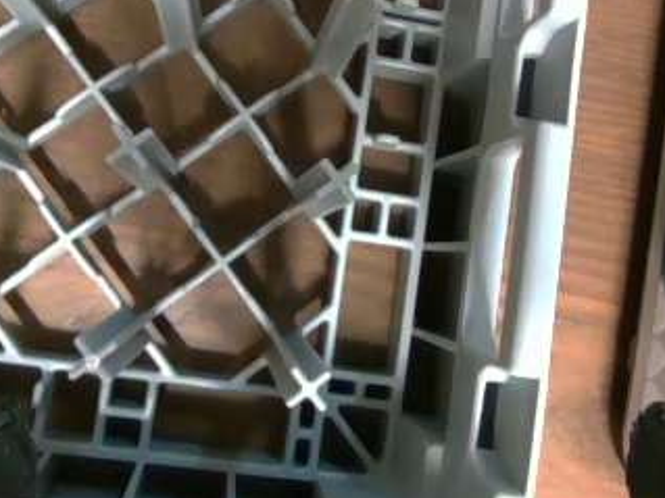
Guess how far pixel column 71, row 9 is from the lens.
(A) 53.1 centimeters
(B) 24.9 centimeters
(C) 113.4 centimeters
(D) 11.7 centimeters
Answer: B
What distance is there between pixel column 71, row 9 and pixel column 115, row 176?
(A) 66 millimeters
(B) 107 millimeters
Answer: A
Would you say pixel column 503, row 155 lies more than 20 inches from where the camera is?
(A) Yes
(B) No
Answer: B
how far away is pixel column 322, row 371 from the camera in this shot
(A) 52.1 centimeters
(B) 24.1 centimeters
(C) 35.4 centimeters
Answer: B
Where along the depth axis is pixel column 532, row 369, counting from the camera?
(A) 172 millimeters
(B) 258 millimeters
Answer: A
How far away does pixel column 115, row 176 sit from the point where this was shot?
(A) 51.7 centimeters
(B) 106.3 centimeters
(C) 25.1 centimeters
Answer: C
